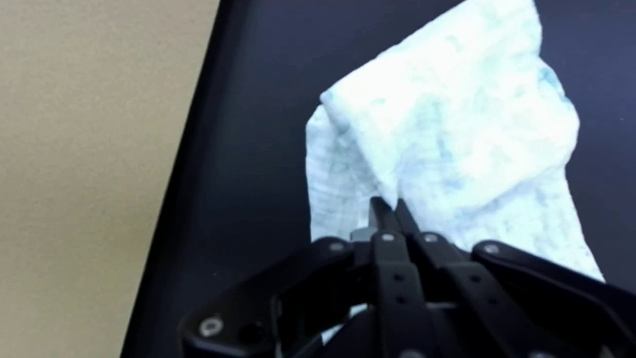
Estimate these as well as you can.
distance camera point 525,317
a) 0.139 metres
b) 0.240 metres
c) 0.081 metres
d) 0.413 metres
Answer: c)
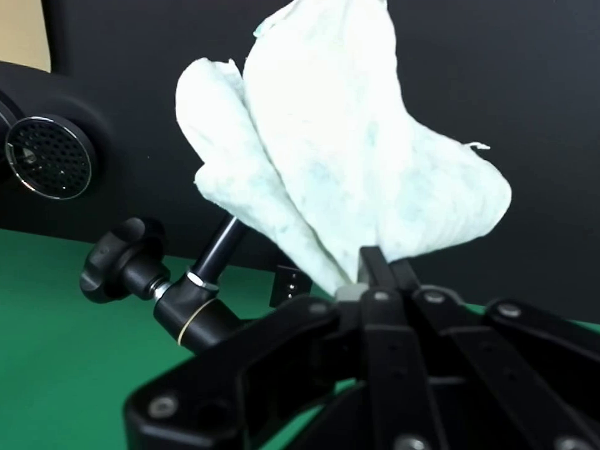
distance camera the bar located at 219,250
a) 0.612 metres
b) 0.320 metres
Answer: b)
